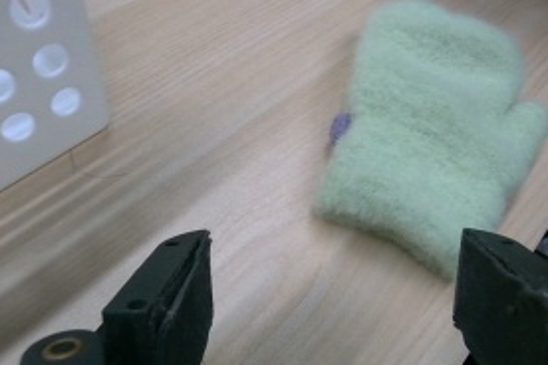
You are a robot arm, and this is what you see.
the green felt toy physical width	0.070 m.
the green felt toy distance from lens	0.149 m.
